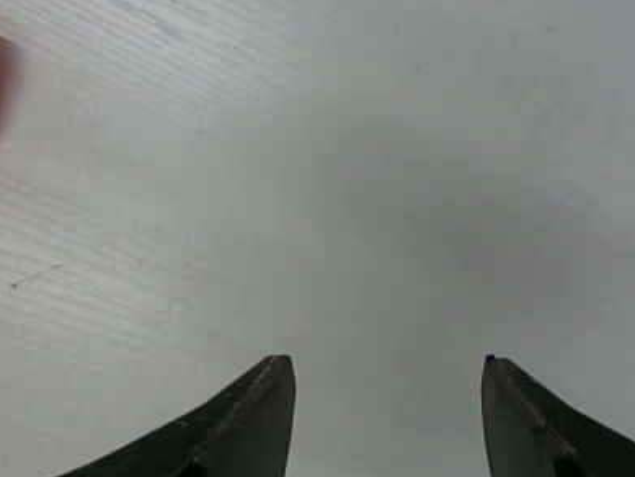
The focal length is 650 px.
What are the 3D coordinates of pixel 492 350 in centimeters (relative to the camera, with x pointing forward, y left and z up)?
(27.0, -7.5, -4.8)

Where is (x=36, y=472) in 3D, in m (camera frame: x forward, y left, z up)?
(0.265, 0.113, -0.095)

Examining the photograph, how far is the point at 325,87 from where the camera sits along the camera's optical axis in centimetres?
24.5

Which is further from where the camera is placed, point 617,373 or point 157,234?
point 617,373

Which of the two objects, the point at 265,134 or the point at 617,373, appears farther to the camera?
the point at 617,373

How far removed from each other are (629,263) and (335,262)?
128 millimetres

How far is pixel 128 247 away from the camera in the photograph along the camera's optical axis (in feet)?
0.823

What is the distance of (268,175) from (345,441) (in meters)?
0.117

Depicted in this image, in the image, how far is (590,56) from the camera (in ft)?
0.821

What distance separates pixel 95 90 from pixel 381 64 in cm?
10.3

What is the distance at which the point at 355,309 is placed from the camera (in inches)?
10.30

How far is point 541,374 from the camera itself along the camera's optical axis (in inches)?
10.78

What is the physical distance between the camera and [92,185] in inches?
9.68

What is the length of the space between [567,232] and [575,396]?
76 millimetres

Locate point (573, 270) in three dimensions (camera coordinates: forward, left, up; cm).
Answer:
(26.6, -11.0, -1.3)

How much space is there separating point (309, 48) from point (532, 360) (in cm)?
15.9

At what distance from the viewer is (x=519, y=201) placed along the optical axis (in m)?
0.259

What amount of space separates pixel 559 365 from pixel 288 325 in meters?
0.121

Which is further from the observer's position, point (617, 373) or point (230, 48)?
point (617, 373)

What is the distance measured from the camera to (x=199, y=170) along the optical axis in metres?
0.248

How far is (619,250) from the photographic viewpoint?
0.266m
